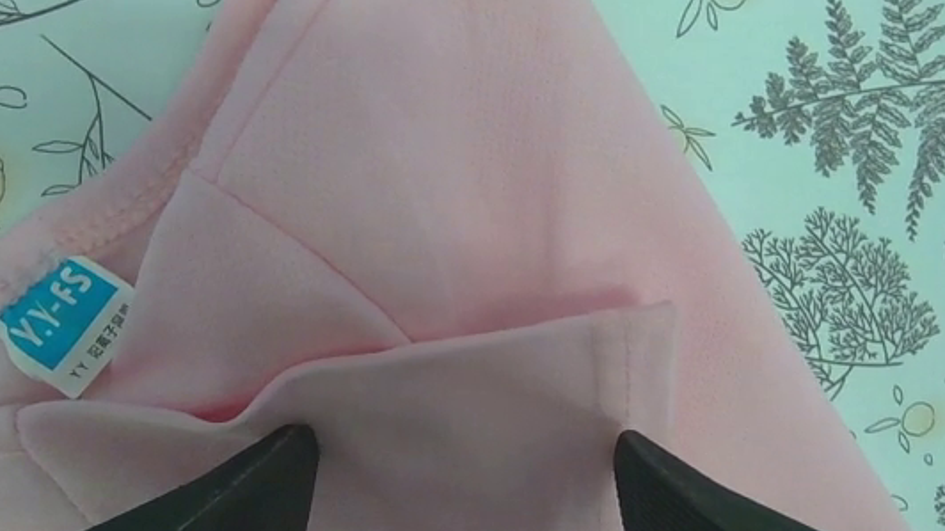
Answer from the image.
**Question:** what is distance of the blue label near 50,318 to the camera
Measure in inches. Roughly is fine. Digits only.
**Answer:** 5

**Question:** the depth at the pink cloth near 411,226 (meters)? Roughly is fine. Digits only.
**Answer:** 0.14

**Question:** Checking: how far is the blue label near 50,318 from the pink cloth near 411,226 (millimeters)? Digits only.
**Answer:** 72

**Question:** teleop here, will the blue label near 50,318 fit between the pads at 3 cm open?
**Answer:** yes

